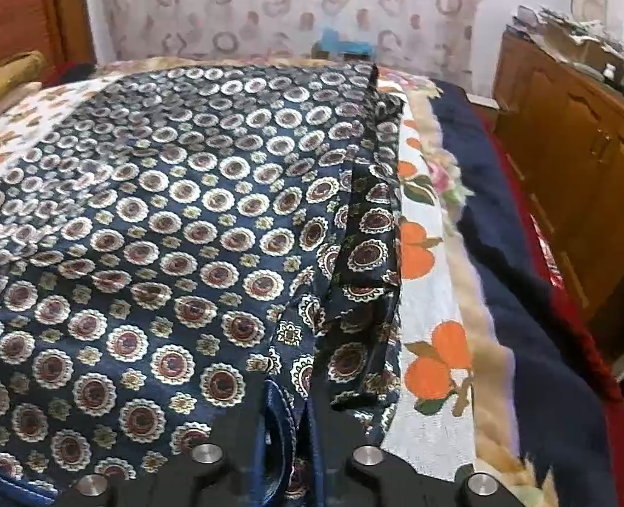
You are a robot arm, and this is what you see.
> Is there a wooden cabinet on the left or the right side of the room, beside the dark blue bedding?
On the right
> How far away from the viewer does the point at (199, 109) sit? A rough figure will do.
around 26 centimetres
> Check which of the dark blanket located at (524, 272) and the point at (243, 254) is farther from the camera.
the dark blanket located at (524, 272)
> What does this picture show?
A shiny dark cloth with a repeating round medallion pattern is spread over layered bedding in a room with wooden cabinets, with a gripper at the bottom edge.
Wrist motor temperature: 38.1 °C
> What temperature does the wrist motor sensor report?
38.1 °C
